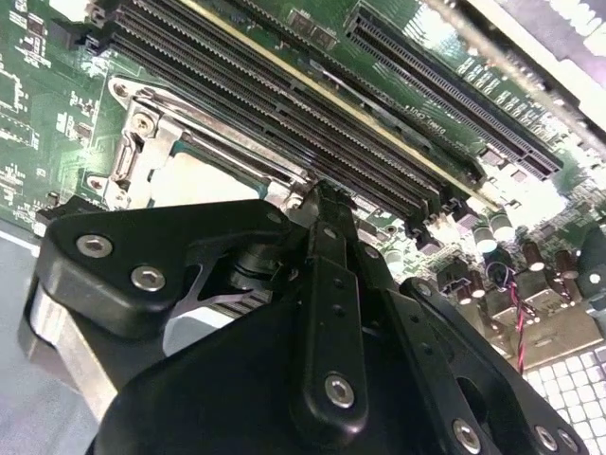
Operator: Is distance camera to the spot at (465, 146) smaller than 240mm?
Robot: Yep.
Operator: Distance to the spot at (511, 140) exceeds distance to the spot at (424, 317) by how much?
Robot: 31mm.
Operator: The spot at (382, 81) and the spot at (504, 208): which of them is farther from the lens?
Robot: The spot at (504, 208).
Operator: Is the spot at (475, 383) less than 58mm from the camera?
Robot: Nope.
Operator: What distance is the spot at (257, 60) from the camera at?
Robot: 125mm.
